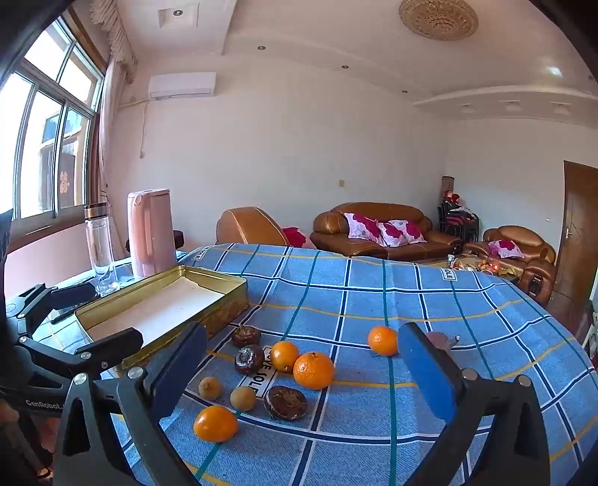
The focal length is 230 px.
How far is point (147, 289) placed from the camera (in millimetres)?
385

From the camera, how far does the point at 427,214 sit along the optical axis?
3.71 m

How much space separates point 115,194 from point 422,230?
4115 millimetres

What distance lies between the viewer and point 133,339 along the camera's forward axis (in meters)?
0.11

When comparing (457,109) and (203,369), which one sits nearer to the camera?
(203,369)

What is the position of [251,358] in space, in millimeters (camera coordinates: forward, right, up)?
(243, -58, -117)

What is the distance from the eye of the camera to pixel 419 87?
2.51 m

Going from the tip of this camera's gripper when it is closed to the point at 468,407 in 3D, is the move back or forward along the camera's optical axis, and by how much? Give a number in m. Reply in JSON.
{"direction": "back", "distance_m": 0.084}

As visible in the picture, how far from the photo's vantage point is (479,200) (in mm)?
3097

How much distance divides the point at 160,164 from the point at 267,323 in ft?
8.24

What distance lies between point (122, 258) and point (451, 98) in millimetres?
5047

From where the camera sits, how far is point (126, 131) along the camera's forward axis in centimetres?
171.5

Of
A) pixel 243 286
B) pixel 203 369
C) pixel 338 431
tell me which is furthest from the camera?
pixel 243 286

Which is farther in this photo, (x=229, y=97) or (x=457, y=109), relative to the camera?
(x=457, y=109)

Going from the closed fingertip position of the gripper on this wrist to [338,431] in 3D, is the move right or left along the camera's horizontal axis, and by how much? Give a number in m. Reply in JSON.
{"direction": "right", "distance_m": 0.033}

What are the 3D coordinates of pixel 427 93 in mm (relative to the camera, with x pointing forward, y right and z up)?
(2625, 2064, 2697)

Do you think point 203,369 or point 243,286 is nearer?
point 203,369

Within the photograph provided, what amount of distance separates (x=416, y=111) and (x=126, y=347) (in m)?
4.58

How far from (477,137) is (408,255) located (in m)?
3.02

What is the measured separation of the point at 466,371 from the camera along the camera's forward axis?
6.1cm

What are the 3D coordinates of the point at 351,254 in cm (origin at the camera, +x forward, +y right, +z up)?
(216.1, 47.1, 3.2)

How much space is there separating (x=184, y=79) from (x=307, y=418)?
9.454ft

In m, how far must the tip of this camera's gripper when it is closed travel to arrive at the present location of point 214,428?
0.14

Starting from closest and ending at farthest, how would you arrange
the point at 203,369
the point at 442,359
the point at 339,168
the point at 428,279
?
the point at 442,359 → the point at 203,369 → the point at 428,279 → the point at 339,168

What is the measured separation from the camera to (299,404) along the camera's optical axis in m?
0.18

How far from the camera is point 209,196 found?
236.9 centimetres

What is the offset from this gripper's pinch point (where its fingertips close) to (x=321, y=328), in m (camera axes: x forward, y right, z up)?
(0.216, 0.029, -0.074)
